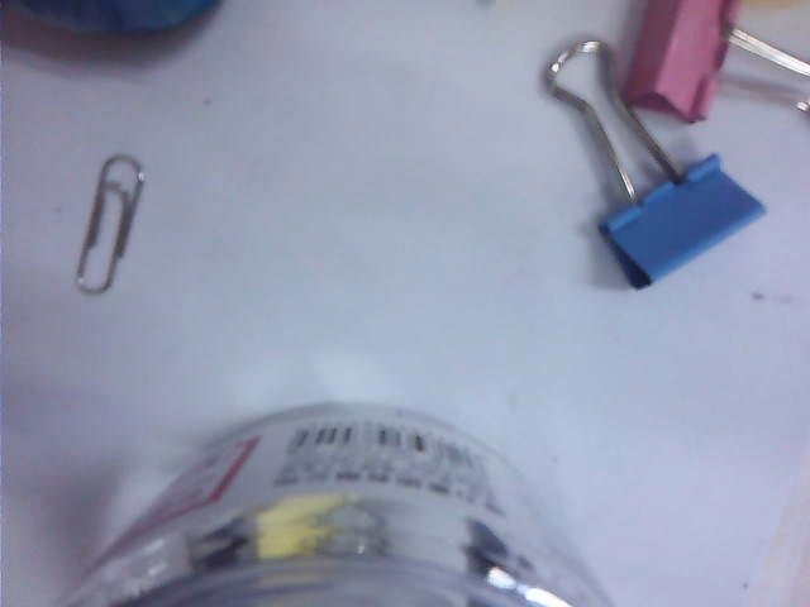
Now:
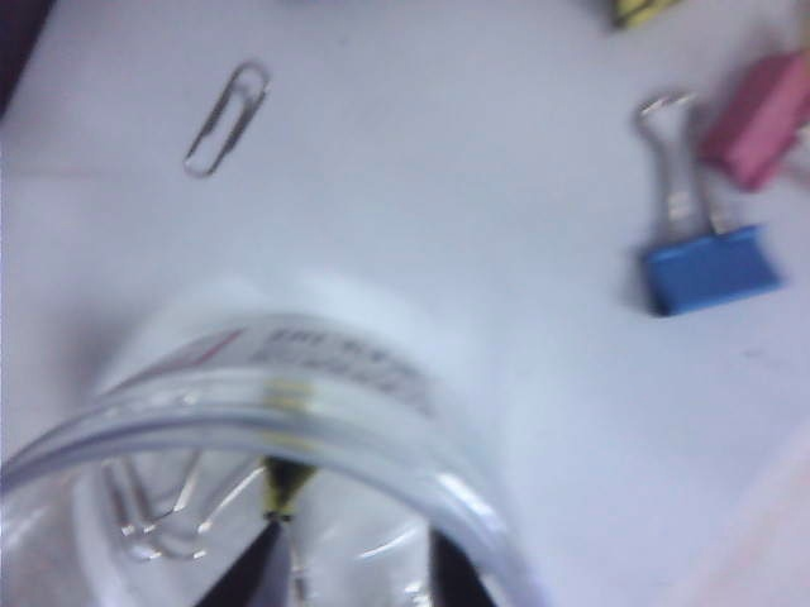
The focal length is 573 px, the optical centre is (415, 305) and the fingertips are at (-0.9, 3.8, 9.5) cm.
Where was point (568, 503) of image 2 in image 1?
[618, 524]
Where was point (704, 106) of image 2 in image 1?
[614, 48]
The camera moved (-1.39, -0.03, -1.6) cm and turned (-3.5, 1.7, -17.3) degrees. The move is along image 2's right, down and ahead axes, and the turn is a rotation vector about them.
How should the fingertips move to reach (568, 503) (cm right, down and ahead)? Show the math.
Same point in image 1: (618, 524)
Lens distortion: small
Without the rotation = (618, 524) rotated by (3.5, -1.7, 17.3) degrees = (528, 530)
Disparity in x = 528 − 568 = -40 px
Pixels from centre = 528 − 415 = 113 px
Depth = (focal length × move right − pixels from centre × move ahead) ÷ disparity = (573 × (-1.39) − 113 × (-1.6)) ÷ (-40) = (-796.47 − (-180.8)) ÷ (-40) = -615.67 ÷ (-40) = 15.4 cm
Right of the camera = (x − centre x) × depth ÷ focal length = (568 − 415) × 15.4 ÷ 573 = 4.1 cm
Down from the camera = (y − centre y) × depth ÷ focal length = (503 − 305) × 15.4 ÷ 573 = 5.3 cm
From the fingertips = (right, down, depth) − fingertips = (4.1, 5.3, 15.4) − (-0.9, 3.8, 9.5) = (5.0, 1.5, 5.9) cm
Would closing now pinch that exact spot? no
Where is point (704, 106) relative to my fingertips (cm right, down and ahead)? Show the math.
Same point in image 1: (614, 48)
Lens distortion: small
Without the rotation = (614, 48) rotated by (3.5, -1.7, 17.3) degrees = (674, 79)
Disparity in x = 674 − 704 = -30 px
Pixels from centre = 674 − 415 = 259 px
Depth = (focal length × move right − pixels from centre × move ahead) ÷ disparity = (573 × (-1.39) − 259 × (-1.6)) ÷ (-30) = (-796.47 − (-414.4)) ÷ (-30) = -382.07 ÷ (-30) = 12.7 cm
Right of the camera = (x − centre x) × depth ÷ focal length = (704 − 415) × 12.7 ÷ 573 = 6.4 cm
Down from the camera = (y − centre y) × depth ÷ focal length = (106 − 305) × 12.7 ÷ 573 = -4.4 cm
From the fingertips = (right, down, depth) − fingertips = (6.4, -4.4, 12.7) − (-0.9, 3.8, 9.5) = (7.3, -8.2, 3.2) cm
Would closing now pinch that exact spot? no
